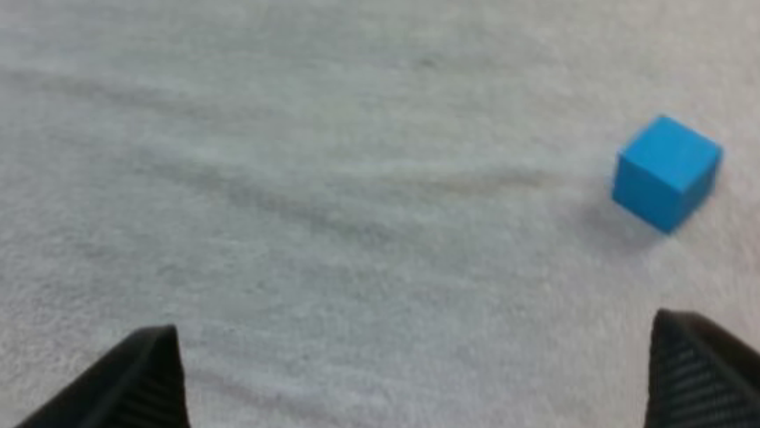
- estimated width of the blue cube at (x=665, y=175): 5.3 centimetres
